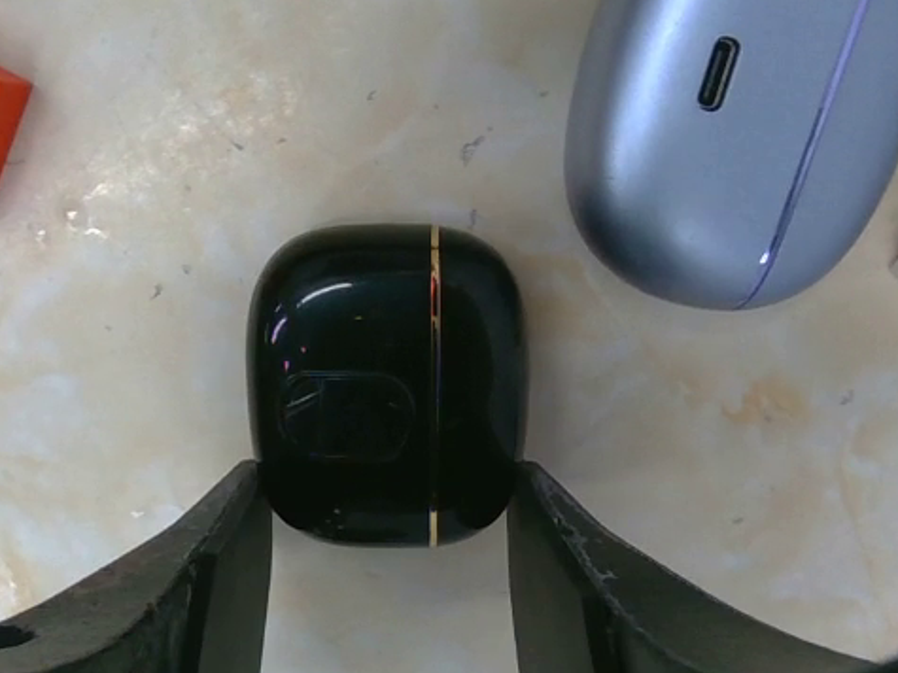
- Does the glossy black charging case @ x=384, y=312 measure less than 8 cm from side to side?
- yes
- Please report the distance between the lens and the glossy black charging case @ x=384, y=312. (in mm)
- 123 mm
